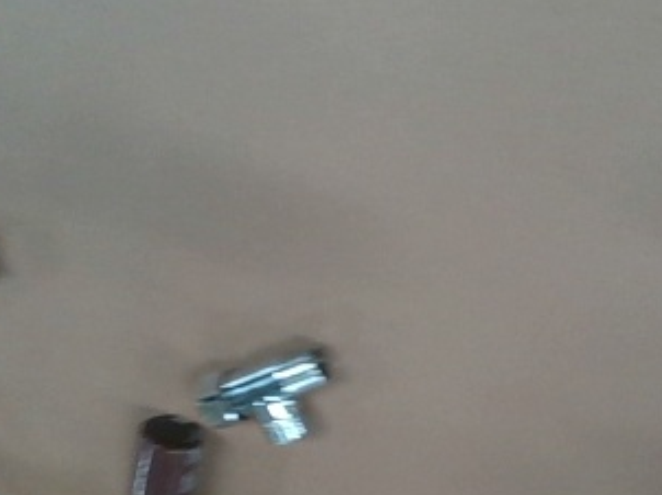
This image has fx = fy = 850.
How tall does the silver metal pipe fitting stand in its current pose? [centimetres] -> 2 centimeters
